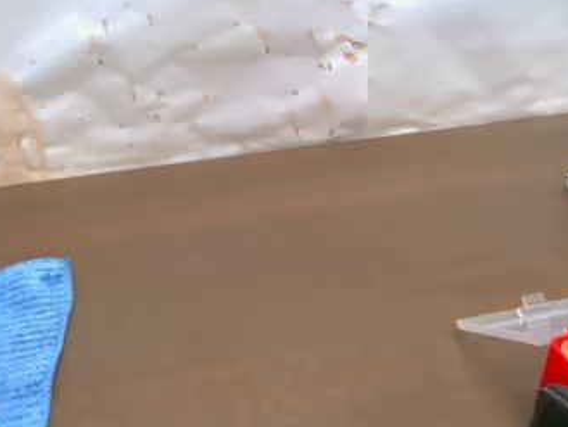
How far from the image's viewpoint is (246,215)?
50.6 centimetres

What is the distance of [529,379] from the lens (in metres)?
0.335

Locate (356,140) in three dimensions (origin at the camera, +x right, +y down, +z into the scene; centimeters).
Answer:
(8.1, -8.3, 65.0)

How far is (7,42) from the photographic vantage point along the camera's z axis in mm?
516

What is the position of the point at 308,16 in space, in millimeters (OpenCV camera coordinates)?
(24, -203, 582)

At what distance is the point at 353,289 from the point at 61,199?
12.08 inches

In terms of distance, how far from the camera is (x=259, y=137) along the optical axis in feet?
2.048

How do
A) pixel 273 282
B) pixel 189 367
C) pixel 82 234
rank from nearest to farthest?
pixel 189 367
pixel 273 282
pixel 82 234

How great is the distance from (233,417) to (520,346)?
0.184 meters

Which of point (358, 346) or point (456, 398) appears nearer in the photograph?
point (456, 398)

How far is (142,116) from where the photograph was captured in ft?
1.904

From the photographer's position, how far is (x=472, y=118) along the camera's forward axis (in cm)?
68.3

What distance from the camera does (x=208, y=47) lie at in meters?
0.568

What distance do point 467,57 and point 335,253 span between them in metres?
0.331

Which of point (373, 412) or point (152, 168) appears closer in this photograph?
point (373, 412)

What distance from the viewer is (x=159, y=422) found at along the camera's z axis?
1.009 feet

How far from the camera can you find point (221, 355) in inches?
13.90

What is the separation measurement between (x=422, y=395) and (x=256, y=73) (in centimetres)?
38.3

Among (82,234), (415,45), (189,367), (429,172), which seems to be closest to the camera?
(189,367)

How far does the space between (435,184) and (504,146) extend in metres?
0.128

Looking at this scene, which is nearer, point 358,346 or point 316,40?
point 358,346

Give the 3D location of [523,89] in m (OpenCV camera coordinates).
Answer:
(0.283, -0.148, 0.684)

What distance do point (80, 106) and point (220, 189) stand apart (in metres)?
0.168
